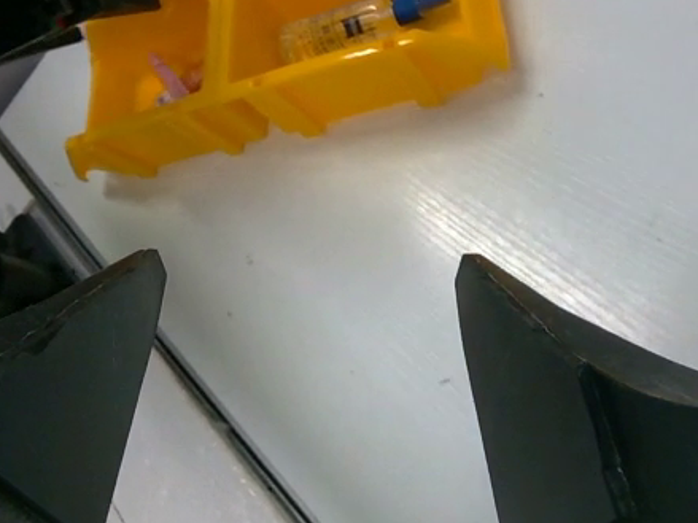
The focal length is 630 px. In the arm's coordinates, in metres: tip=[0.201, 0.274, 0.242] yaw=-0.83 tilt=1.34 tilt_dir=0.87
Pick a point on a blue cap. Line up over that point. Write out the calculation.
Blue cap: pixel (409, 2)
Going straight down, the gripper lands at: (531, 384)
Gap right in the picture: about -0.040 m
Gap up in the picture: about 0.245 m
Picture right, in the arm's axes = (cos(yaw), sin(yaw)) = (cos(-0.83), sin(-0.83)) = (0.675, -0.738)
Picture up, in the arm's axes = (-sin(yaw), cos(yaw)) = (0.738, 0.675)
Move = gap right * picture right + gap up * picture up = -0.040 * (0.675, -0.738) + 0.245 * (0.738, 0.675) = (0.154, 0.195) m
Goal = tip + move = (0.201, 0.274) + (0.154, 0.195) = (0.355, 0.469) m
Length of the move = sqrt(0.154^2 + 0.195^2) = 0.248 m
Lined up already (within 0.02 m)? 0.248 >= 0.02, so no
